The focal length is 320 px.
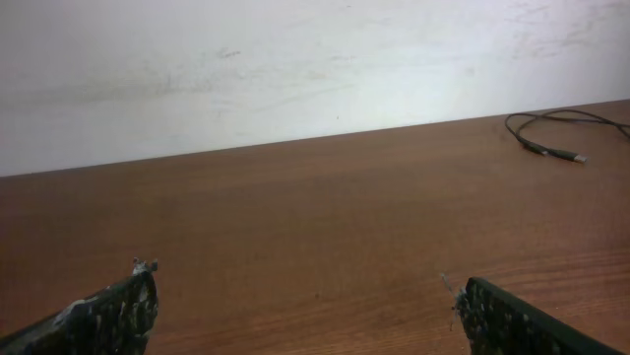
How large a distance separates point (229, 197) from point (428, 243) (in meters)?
0.28

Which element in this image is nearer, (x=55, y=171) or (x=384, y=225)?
(x=384, y=225)

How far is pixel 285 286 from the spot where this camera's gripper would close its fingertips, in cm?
23.5

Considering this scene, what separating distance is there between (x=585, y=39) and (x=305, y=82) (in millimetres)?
557

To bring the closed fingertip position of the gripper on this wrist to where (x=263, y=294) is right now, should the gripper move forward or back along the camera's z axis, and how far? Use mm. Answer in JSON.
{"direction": "forward", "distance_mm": 215}

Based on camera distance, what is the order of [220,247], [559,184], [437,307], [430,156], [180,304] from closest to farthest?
1. [437,307]
2. [180,304]
3. [220,247]
4. [559,184]
5. [430,156]

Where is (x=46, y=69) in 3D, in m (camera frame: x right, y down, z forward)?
(-0.429, -0.173, 0.503)

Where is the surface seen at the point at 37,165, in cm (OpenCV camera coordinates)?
(-50.5, -2.4, 57.4)

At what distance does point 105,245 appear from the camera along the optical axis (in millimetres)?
391

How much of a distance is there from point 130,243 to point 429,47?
0.57 metres

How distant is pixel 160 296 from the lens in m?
0.32

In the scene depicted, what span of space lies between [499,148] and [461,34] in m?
0.22

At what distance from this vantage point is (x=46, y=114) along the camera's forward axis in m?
0.54

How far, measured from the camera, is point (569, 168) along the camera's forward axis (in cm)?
47.4

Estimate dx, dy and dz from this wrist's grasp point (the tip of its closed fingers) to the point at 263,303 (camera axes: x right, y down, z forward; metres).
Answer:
(-0.049, 0.084, 0.205)

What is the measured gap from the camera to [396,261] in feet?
1.10

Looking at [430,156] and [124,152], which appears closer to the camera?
[430,156]

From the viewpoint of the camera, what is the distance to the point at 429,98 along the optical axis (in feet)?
2.07

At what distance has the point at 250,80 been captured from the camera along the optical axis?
1.848 feet

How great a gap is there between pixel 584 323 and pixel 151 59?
0.64 m

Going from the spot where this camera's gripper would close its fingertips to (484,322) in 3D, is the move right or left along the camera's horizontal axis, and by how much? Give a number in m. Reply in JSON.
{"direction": "right", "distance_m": 0.046}

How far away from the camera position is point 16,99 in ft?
1.70

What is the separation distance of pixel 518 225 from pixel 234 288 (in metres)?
0.33

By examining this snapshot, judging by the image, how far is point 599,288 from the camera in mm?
289

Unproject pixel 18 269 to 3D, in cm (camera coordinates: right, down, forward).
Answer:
(-34.1, 10.4, 36.3)

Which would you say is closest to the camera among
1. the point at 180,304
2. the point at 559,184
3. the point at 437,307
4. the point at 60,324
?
the point at 60,324
